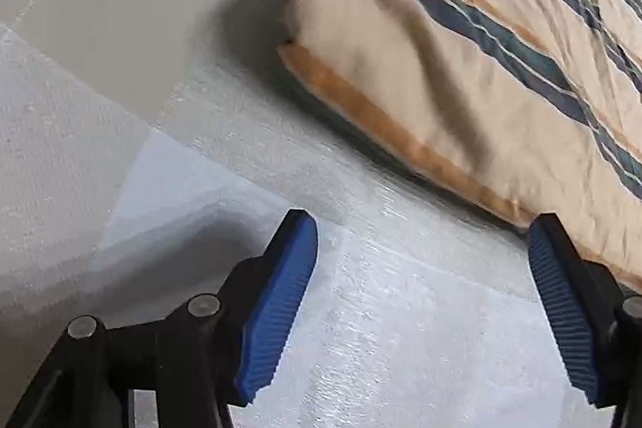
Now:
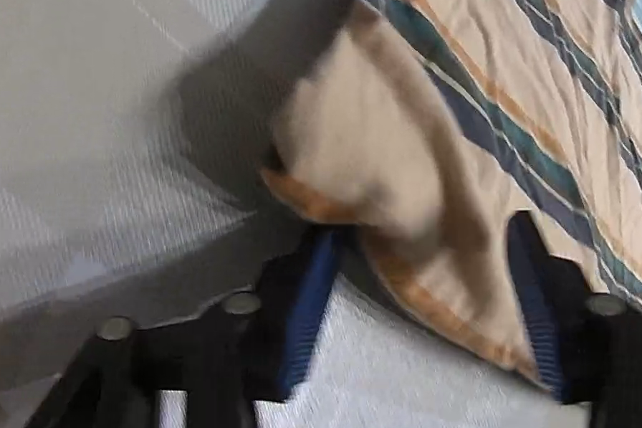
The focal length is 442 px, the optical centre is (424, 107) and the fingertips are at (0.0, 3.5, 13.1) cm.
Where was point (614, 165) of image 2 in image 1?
[603, 65]
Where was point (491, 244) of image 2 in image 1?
[479, 110]
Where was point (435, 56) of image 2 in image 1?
out of view
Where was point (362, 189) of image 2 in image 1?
[351, 60]
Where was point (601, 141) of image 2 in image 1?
[585, 42]
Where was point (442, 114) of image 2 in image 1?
[415, 8]
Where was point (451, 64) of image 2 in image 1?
out of view
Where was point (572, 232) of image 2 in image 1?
[564, 110]
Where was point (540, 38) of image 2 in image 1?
out of view
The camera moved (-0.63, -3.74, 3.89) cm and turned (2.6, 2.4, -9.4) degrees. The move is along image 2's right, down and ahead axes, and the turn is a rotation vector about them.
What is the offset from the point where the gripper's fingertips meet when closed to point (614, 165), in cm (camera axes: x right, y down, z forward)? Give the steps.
Match in image 1: (603, 65)
Lens distortion: too large to triangulate
Depth by eye ≈ 31.1 cm
Right of the camera ≈ 14.4 cm
Down from the camera ≈ 4.4 cm
Offset = (right, down, depth) - fingertips = (14.4, 4.4, 31.1) - (0.0, 3.5, 13.1) = (14.4, 0.9, 18.0) cm
Would closing now pinch that exact spot? no
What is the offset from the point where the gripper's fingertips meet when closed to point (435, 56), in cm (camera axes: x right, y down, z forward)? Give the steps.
Match in image 1: out of view, so can't triangulate
Depth by eye ≈ 17.9 cm
Right of the camera = (x - centre x) · depth / focal length = (435 - 424) · 17.9 / 442 = 0.4 cm
Down from the camera = (y - centre y) · depth / focal length = (56 - 107) · 17.9 / 442 = -2.1 cm
Offset = (right, down, depth) - fingertips = (0.4, -2.1, 17.9) - (0.0, 3.5, 13.1) = (0.4, -5.6, 4.8) cm
Would closing now pinch that exact spot? no
